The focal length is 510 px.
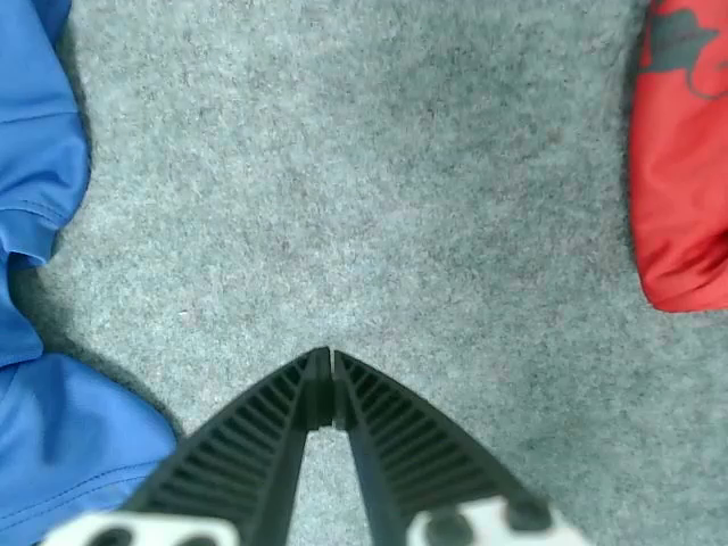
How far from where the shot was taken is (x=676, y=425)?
0.25 metres

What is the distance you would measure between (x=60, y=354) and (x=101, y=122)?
4.41 inches

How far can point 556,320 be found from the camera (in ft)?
0.81

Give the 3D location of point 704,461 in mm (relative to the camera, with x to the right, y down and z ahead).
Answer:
(168, 91, 251)

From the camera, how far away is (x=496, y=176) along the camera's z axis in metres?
0.24

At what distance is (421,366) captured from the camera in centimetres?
25.1

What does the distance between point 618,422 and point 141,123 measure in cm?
26.9

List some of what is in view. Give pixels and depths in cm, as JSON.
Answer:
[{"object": "blue shirt", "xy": [40, 171], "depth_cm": 23.7}, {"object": "red shirt", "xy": [683, 171], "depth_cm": 20.2}]

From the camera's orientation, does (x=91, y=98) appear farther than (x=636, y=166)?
Yes

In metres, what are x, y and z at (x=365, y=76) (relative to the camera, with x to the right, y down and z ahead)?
(0.002, -0.090, 0.234)

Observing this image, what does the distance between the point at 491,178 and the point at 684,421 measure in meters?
0.15

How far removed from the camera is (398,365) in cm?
25.2

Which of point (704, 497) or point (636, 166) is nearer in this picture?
point (636, 166)

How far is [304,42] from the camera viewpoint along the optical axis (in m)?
0.23

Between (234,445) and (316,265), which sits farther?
(316,265)

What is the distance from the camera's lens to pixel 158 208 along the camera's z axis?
246 mm

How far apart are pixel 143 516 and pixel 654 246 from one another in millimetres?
208

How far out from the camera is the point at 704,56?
0.19m
